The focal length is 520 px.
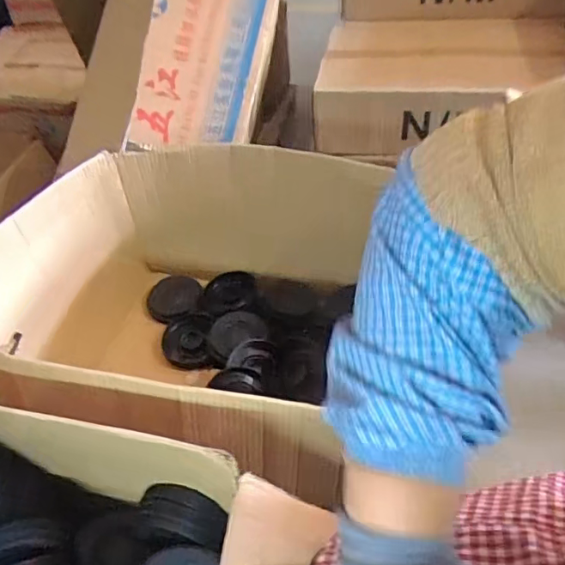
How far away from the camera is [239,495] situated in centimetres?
51.6

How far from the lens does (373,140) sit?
1.463 metres

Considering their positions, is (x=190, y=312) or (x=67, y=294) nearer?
(x=67, y=294)

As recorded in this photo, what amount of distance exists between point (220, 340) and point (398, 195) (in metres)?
0.808

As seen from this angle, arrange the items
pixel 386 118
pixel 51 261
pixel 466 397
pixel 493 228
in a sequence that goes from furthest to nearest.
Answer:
pixel 386 118 → pixel 51 261 → pixel 466 397 → pixel 493 228

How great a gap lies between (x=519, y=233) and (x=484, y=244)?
17mm

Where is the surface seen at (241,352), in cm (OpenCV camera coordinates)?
(-7.8, 13.3, 99.6)

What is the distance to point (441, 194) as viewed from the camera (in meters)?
0.255

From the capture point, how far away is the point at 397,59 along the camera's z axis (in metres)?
1.503

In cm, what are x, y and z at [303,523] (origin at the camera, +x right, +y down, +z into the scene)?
(2.2, 25.2, 54.6)

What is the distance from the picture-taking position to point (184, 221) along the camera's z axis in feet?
3.686

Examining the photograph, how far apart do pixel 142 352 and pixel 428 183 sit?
2.814ft

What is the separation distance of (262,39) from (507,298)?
41.09 inches

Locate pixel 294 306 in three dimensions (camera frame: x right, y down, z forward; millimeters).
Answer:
(24, 48, 1072)

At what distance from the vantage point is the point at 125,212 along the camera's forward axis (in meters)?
1.063

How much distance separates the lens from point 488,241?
0.247m

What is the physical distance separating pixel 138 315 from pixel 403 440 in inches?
34.29

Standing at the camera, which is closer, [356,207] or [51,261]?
[51,261]

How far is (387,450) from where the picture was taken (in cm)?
28.0

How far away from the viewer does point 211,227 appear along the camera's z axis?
114.9 centimetres

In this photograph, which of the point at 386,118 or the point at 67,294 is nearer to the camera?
the point at 67,294

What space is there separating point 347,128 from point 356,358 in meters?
1.208

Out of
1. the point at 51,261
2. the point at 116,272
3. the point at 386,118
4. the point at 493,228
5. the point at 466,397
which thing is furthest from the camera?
the point at 386,118
